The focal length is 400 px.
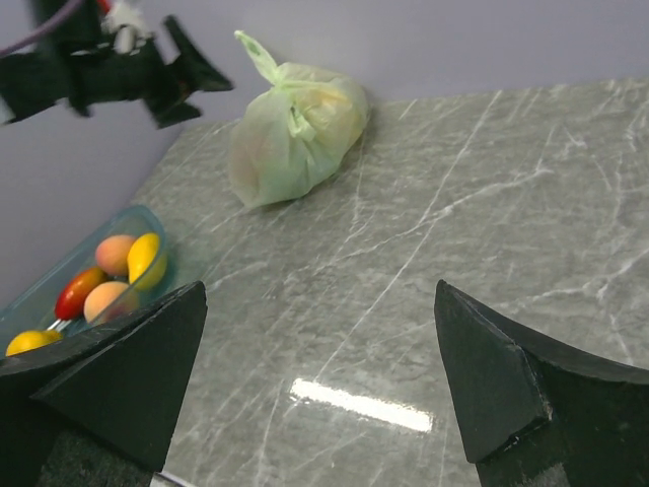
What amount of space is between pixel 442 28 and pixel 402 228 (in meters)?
0.336

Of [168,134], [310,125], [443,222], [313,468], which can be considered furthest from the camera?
[168,134]

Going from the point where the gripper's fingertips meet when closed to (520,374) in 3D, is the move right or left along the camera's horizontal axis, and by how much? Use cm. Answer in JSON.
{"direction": "right", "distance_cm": 4.4}

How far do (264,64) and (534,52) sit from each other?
45.9 centimetres

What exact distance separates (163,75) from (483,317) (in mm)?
558

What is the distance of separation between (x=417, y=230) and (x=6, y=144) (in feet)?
2.511

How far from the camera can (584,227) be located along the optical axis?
0.481 m

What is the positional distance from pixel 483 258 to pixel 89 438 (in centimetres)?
49.1

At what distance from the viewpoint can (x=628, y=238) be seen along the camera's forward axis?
45.4cm

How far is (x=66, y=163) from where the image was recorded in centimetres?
82.5

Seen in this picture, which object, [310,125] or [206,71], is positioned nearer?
[206,71]

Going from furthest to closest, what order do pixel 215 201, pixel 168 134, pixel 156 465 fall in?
pixel 168 134, pixel 215 201, pixel 156 465

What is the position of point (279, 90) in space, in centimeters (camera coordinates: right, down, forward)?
(-9.1, -25.7, 67.7)

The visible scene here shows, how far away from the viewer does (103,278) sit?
746mm

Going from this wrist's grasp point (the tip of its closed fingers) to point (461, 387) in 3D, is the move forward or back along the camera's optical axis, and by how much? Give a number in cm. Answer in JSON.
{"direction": "back", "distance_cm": 3.2}

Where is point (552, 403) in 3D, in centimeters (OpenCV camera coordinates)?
(3.8, 2.8, 6.9)

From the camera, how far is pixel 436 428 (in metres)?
0.411

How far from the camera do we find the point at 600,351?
1.304 ft

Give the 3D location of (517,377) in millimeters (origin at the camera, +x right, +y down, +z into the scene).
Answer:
(38, 28, 82)

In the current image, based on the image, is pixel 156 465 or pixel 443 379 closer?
pixel 156 465

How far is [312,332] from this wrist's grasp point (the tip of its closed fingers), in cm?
39.9

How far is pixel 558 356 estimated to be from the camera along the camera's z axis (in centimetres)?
8.0

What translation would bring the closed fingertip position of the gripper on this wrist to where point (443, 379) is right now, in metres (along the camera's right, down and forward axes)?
(0.128, 0.134, 0.288)

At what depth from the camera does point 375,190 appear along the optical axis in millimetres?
649

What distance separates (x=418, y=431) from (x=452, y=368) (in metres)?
0.334

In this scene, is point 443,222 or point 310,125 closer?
point 443,222

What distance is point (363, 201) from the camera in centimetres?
64.4
